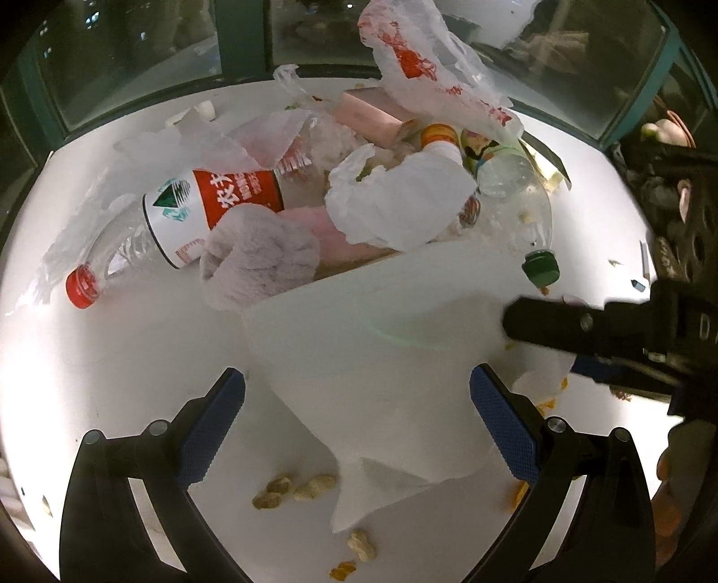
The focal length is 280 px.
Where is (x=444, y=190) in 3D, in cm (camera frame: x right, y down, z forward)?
(5.5, -6.3, 15.8)

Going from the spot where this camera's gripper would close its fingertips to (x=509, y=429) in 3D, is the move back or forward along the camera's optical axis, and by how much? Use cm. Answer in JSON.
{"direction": "back", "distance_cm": 5.9}

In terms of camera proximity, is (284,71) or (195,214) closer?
(195,214)

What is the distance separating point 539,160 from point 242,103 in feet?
1.30

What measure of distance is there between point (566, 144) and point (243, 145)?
0.59m

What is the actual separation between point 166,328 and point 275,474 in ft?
0.41

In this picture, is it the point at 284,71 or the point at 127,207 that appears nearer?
the point at 127,207

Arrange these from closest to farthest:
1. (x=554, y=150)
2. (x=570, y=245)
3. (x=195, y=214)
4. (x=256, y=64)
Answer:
(x=195, y=214) → (x=570, y=245) → (x=256, y=64) → (x=554, y=150)

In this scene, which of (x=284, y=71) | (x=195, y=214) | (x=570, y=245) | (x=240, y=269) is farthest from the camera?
(x=570, y=245)

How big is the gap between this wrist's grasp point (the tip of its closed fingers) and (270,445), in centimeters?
8.0

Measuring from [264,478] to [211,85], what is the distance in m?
0.51

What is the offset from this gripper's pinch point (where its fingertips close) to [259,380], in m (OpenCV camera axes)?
(-0.061, 0.021, 0.029)

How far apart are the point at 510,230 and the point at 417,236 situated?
142mm

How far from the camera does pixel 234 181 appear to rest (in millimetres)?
149

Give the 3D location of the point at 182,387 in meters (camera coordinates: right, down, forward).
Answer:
(-0.116, 0.064, 0.149)

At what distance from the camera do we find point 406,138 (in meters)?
0.23

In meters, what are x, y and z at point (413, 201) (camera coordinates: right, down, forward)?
(0.034, -0.054, 0.156)

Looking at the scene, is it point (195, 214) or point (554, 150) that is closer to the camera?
point (195, 214)

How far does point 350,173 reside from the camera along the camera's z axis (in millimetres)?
158

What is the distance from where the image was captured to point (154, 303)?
16.9cm

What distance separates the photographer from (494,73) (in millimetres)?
350

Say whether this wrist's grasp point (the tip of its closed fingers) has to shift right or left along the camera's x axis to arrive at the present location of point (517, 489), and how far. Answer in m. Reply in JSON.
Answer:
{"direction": "right", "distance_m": 0.120}

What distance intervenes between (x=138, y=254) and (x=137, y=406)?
0.11 m

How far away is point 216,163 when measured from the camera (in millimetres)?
132

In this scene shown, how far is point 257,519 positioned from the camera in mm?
120

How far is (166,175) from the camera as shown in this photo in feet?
0.47

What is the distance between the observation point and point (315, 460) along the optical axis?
0.470ft
